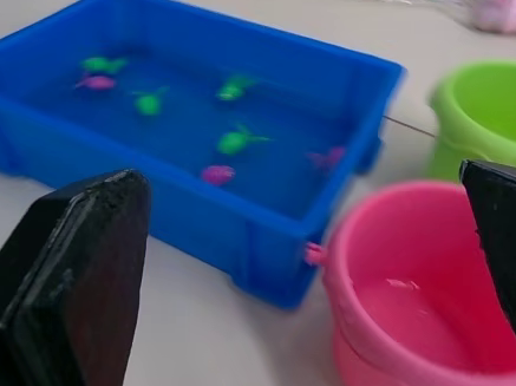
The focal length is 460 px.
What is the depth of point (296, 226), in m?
0.223
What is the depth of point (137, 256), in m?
0.090
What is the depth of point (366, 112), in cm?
36.6
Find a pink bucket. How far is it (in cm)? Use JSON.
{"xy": [420, 311], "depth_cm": 25.5}
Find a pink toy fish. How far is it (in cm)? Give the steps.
Location: (227, 172)
Opposite edges: (201, 175), (234, 175)
Size in the image = 234 - 201 = 33 px
Real size: about 2.3 cm
Distance = focal length * real size / size in the image = 460 * 2.3 / 33 = 32.1 cm
